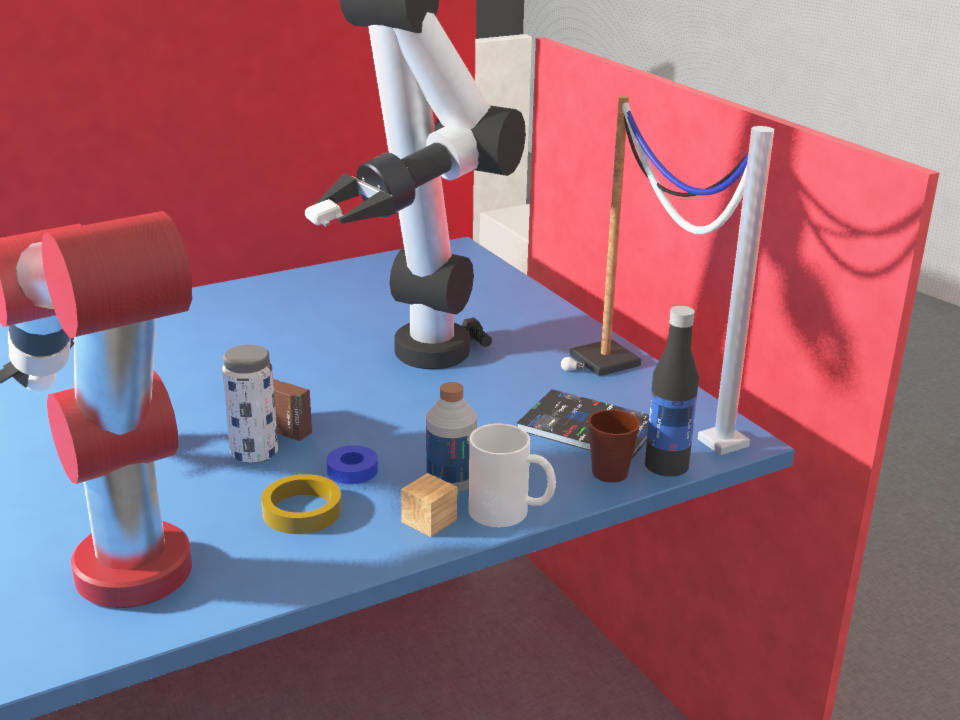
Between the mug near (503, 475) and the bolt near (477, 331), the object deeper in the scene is the bolt.
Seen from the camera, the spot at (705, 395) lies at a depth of 5.8 ft.
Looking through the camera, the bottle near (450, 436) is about 4.9 ft away.
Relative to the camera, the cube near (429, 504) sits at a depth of 4.6 ft.
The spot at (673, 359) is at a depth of 4.9 ft.
